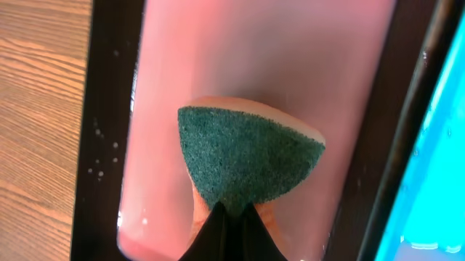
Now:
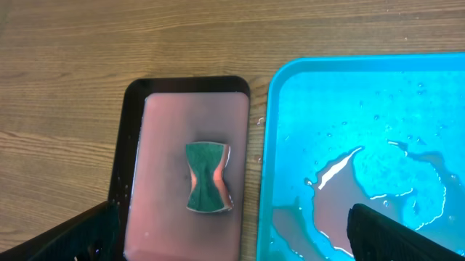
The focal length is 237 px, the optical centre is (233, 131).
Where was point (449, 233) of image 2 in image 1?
out of view
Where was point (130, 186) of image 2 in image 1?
[122, 144]
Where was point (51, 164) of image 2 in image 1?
[12, 85]
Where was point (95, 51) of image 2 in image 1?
out of view
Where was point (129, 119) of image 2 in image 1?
[114, 14]
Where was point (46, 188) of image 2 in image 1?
[10, 120]
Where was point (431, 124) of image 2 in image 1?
out of view
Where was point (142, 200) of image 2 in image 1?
[142, 169]
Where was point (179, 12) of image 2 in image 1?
out of view
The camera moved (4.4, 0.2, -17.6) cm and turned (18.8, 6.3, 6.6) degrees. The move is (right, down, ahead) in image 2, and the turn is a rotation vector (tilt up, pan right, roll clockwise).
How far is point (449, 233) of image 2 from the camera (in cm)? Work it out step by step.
Same point in image 1: out of view, so can't triangulate
Depth by eye ≈ 25.0 cm
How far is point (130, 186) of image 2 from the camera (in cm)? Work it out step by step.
Same point in image 1: (122, 144)
Lens distortion: small
Without the rotation = (122, 144) rotated by (-18.8, -6.3, -6.6) degrees = (84, 247)
Disparity in y = 247 − 186 = 61 px
Pixels from centre = 247 − 131 = 116 px
Depth = (focal length × move down − pixels from centre × move ahead) / disparity = (237 × 0.2 − 116 × (-17.6)) / 61 = (47.4 − (-2041.6)) / 61 = 2089 / 61 = 34.2 cm
